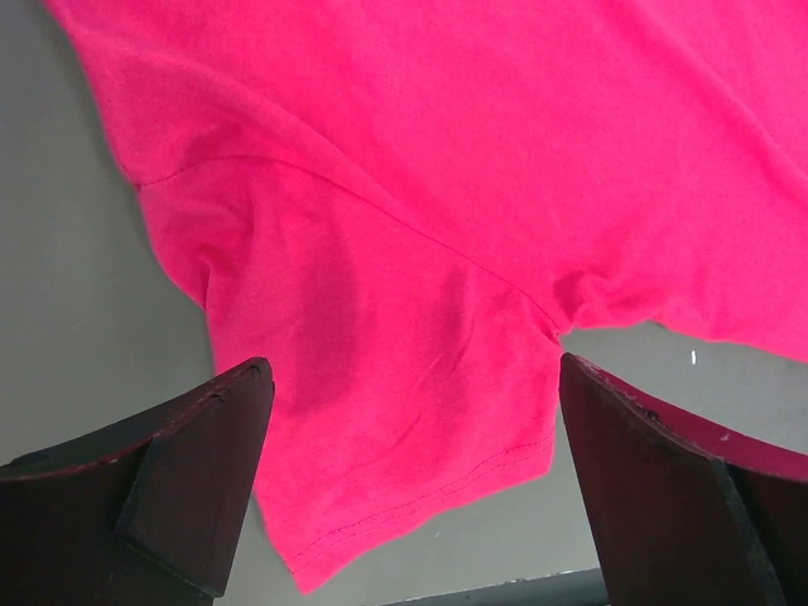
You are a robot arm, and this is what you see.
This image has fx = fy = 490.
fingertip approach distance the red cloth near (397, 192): 10.1cm
